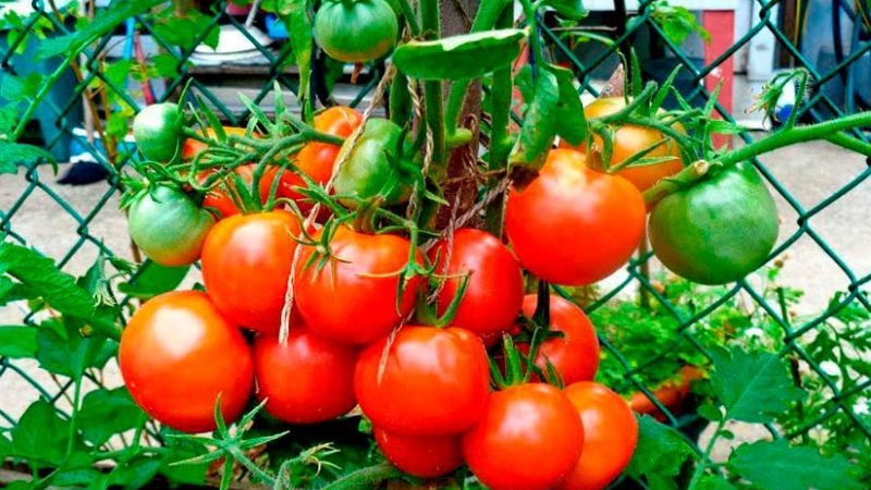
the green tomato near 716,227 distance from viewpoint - 752 mm.
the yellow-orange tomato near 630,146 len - 58 mm.
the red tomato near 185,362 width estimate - 67 mm.
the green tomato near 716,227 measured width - 68 mm.
